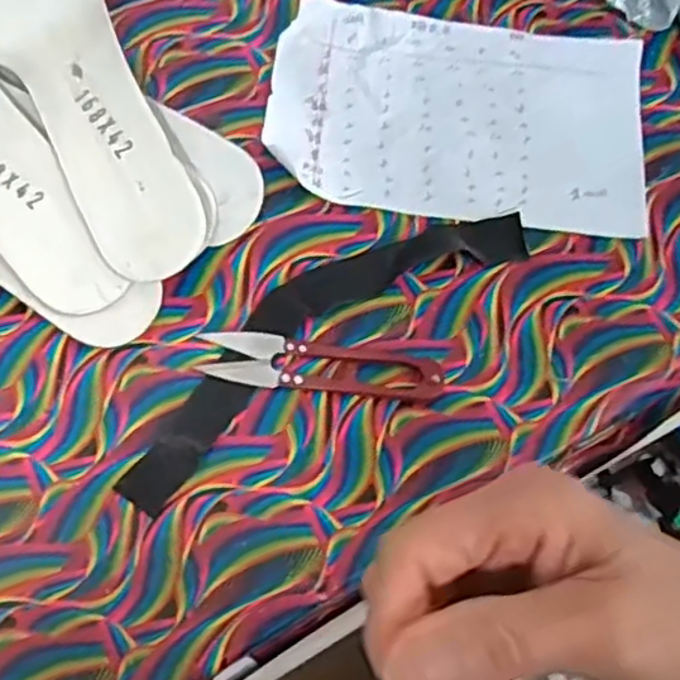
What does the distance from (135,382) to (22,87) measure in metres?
0.161

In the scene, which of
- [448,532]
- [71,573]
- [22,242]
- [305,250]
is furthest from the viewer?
[305,250]

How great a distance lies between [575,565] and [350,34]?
1.105ft

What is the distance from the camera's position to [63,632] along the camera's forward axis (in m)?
0.306

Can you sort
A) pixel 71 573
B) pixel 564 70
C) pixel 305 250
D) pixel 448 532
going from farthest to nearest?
pixel 564 70 → pixel 305 250 → pixel 71 573 → pixel 448 532

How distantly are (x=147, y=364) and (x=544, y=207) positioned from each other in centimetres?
22.6

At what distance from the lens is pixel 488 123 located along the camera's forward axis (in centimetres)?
42.7

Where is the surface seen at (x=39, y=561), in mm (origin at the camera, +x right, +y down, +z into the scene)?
(-131, 97, 317)

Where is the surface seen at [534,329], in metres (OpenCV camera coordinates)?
(0.097, -0.005, 0.380)

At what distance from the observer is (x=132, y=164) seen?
35.5cm

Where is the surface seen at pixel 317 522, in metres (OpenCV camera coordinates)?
(-0.010, 0.082, 0.332)

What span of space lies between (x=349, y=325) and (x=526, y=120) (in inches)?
6.38

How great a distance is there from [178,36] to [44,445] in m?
0.249

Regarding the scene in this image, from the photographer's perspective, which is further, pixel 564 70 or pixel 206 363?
pixel 564 70

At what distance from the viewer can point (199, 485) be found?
0.336 meters

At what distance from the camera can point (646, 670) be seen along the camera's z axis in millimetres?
201

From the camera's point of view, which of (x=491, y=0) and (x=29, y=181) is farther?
(x=491, y=0)

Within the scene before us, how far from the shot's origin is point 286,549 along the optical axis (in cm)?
32.8

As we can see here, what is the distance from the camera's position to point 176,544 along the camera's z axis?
0.325 metres

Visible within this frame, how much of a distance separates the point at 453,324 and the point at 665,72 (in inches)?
8.42

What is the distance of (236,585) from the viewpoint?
321 mm

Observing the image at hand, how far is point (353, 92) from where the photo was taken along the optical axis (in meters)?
0.425

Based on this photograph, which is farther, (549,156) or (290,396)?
(549,156)
